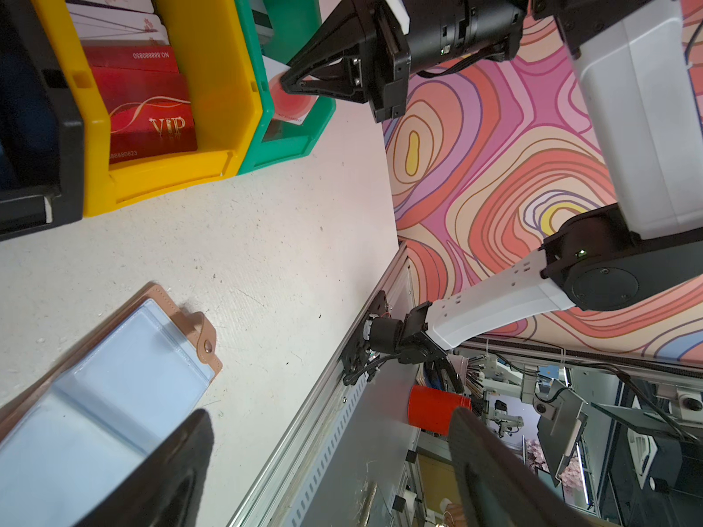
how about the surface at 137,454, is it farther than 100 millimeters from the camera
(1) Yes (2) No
1

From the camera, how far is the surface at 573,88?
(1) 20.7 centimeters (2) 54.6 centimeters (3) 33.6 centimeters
2

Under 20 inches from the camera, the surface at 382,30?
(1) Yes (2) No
1

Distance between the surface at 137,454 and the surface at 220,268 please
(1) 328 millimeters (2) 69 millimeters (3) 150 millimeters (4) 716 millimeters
3

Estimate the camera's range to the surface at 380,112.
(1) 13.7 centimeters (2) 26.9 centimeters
2

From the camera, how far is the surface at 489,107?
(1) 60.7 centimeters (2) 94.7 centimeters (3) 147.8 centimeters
1

